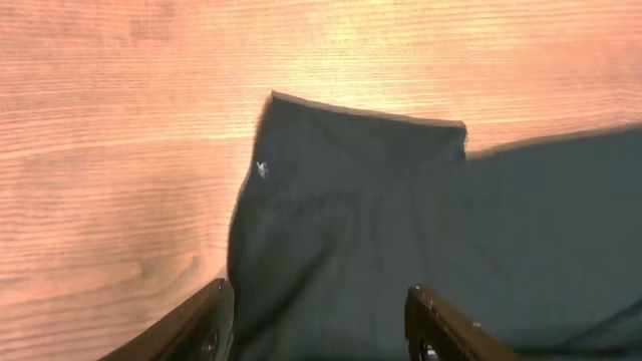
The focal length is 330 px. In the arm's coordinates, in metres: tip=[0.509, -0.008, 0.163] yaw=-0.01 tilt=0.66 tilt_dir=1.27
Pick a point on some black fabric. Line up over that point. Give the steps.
Black fabric: at (373, 215)
Going straight down, the gripper lands at: (273, 258)
Offset right in the image ≈ 0.085 m
Offset up in the image ≈ 0.036 m
Image right, in the arm's axes = (cos(yaw), sin(yaw)) = (cos(-0.01), sin(-0.01)) = (1.000, -0.010)
Image up, in the arm's axes = (-sin(yaw), cos(yaw)) = (0.010, 1.000)
Move = offset right * image right + offset up * image up = 0.085 * (1.000, -0.010) + 0.036 * (0.010, 1.000) = (0.085, 0.035) m
Target = tip + move = (0.509, -0.008) + (0.085, 0.035) = (0.594, 0.027) m
Length of the move = sqrt(0.085^2 + 0.035^2) = 0.092 m
Lined up before the move (within 0.02 m)? 0.092 >= 0.02, so no
